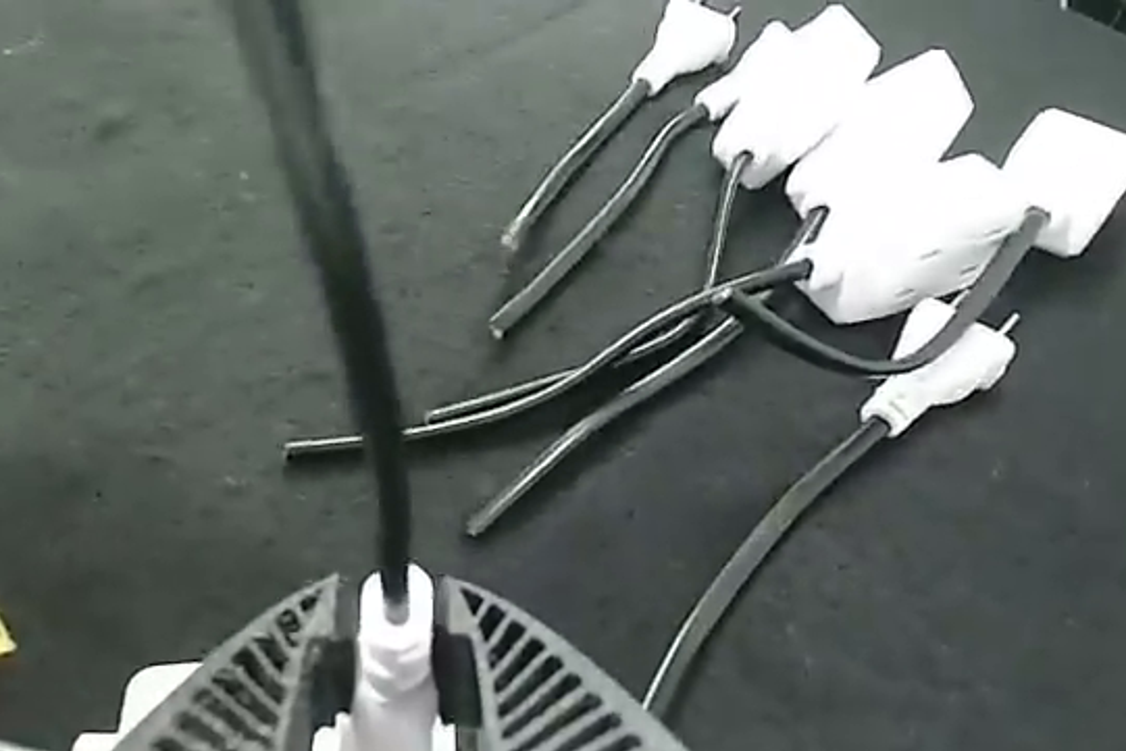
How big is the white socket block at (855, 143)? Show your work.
True span ≈ 5.3 cm
Endpoints: (790, 176), (967, 88)
Span in the image = √((967 - 790)² + (176 - 88)²) = 198 px
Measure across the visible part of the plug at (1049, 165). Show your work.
True span ≈ 3.0 cm
Endpoints: (1016, 142), (1111, 208)
Span in the image = √((1111 - 1016)² + (208 - 142)²) = 116 px
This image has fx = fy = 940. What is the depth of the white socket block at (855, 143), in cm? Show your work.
Distance = focal length · true span / span in the image = 940 · 5.3 / 198 = 25.2 cm
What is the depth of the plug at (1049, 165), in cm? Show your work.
Distance = focal length · true span / span in the image = 940 · 3.0 / 116 = 24.3 cm
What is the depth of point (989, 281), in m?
0.222
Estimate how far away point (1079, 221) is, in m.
0.244
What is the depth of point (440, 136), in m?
0.272
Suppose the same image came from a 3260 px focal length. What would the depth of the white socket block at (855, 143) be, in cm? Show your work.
Distance = focal length · true span / span in the image = 3260 · 5.3 / 198 = 87.3 cm
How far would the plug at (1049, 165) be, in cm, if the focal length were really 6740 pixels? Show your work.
Distance = focal length · true span / span in the image = 6740 · 3.0 / 116 = 174.3 cm
